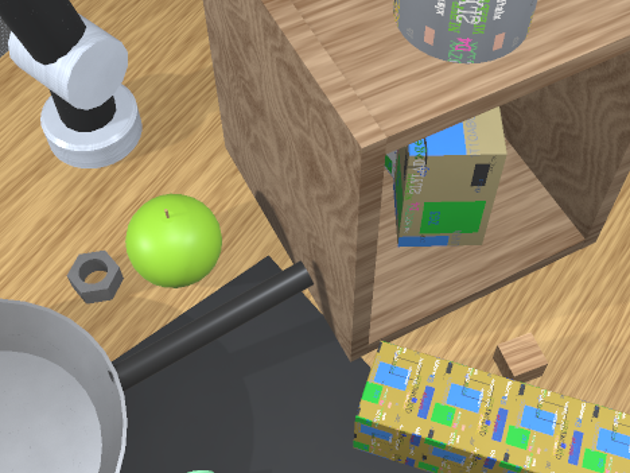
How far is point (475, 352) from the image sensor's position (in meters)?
0.764

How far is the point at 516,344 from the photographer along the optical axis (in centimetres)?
74.0

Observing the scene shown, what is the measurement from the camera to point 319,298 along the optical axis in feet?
2.522

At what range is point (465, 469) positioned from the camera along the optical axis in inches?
26.72

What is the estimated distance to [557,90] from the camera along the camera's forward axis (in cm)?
74.5

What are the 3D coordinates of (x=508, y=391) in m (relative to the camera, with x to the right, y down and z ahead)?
(0.143, 0.114, 0.670)

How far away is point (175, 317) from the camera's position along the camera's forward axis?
785mm

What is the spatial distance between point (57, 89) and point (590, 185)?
454 mm

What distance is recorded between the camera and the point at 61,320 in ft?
2.410

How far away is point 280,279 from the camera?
0.720 meters

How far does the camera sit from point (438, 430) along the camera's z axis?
0.655 meters

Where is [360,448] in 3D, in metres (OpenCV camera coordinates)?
(0.035, 0.165, 0.715)

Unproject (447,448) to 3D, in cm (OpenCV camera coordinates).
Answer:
(9.5, 15.2, 65.4)
